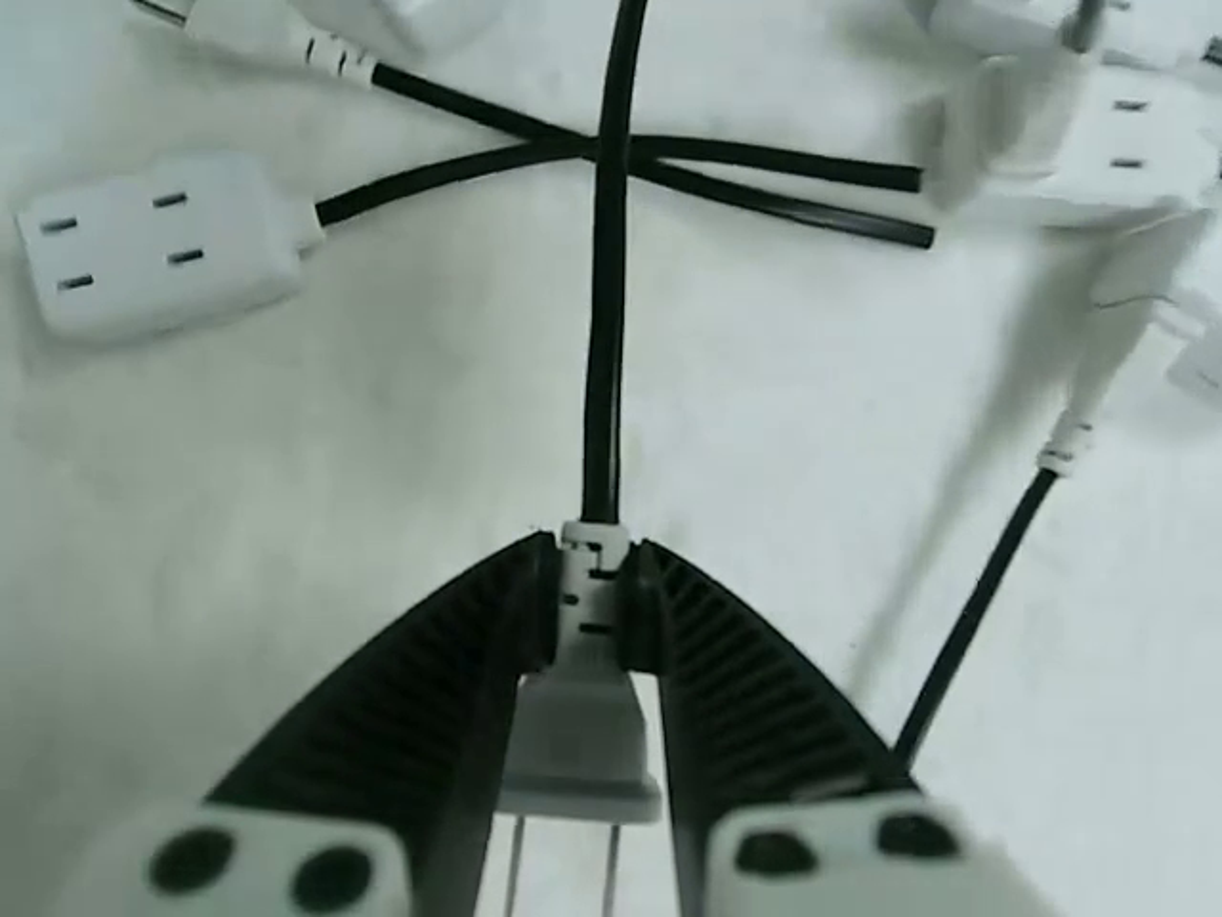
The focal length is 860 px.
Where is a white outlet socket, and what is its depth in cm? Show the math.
Position in the image: (155, 251)
Opposite edges: (149, 167), (194, 323)
Apparent size = √((194 - 149)² + (323 - 167)²) = 162 px
Actual size ≈ 3.4 cm
Distance = focal length · actual size / apparent size = 860 · 3.4 / 162 = 18.0 cm
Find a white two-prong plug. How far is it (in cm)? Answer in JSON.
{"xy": [575, 717], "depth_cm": 13.1}
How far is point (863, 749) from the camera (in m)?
0.089
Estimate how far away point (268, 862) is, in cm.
7.0
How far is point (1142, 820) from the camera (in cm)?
19.4
